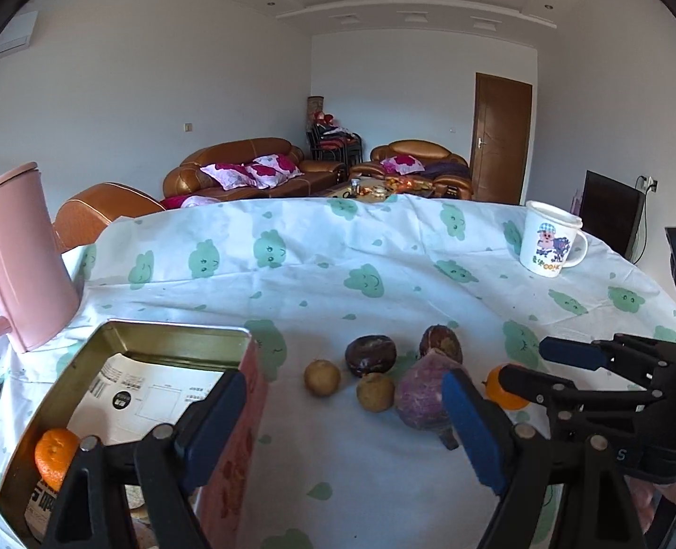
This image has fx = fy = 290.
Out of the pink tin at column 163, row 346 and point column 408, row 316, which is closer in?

The pink tin at column 163, row 346.

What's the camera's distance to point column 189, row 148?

Around 242.9 cm.

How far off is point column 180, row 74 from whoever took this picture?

Around 198.6 cm.

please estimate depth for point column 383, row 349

Around 20.3 cm.

